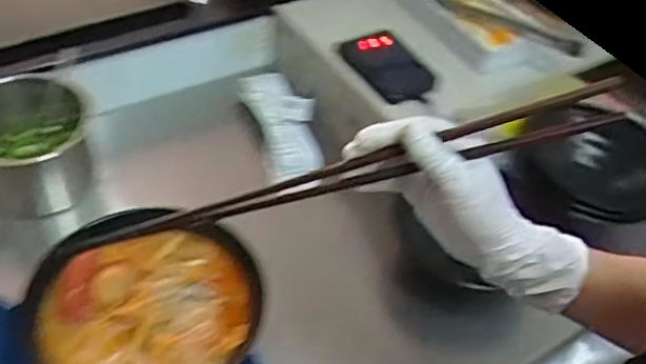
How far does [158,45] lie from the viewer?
874 mm

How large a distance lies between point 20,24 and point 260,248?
0.613 meters

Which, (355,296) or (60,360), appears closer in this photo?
(60,360)

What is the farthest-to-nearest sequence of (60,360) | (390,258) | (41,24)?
1. (41,24)
2. (390,258)
3. (60,360)

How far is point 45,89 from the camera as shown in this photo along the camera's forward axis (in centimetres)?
79.4

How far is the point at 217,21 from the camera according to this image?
929 mm

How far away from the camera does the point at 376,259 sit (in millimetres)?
706

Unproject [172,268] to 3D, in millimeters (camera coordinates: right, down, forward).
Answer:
(-157, 90, 665)

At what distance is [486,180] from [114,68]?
2.012ft

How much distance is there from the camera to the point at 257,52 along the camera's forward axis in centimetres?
95.5

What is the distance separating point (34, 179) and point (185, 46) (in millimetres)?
272

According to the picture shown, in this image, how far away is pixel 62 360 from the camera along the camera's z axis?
584mm

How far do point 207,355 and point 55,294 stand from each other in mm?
170

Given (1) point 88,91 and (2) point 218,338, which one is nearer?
(2) point 218,338

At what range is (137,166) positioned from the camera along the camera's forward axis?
873 mm

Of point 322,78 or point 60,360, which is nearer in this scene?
point 60,360

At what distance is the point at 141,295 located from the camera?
0.639 meters

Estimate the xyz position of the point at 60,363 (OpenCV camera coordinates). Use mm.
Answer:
(-240, 166, 583)

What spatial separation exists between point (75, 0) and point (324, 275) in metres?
0.588

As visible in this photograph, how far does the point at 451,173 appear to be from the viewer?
42.4cm

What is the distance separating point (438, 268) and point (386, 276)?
0.200 ft

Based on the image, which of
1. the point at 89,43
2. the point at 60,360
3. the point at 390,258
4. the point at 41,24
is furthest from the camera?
the point at 41,24

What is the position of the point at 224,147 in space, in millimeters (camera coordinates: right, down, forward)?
(-132, -46, 855)
